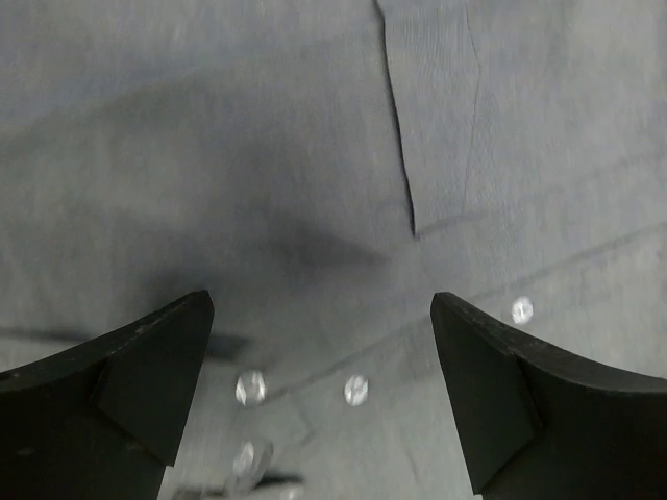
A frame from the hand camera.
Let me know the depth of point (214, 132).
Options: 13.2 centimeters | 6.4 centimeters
13.2 centimeters
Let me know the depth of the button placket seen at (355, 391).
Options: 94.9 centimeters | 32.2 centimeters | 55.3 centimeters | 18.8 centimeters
18.8 centimeters
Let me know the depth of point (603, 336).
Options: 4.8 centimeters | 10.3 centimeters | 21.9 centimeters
21.9 centimeters
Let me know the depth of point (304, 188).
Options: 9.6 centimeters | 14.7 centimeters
14.7 centimeters
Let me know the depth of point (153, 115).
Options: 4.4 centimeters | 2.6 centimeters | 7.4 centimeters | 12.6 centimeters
12.6 centimeters
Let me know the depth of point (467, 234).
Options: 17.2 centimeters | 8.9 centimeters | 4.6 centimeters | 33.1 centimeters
17.2 centimeters
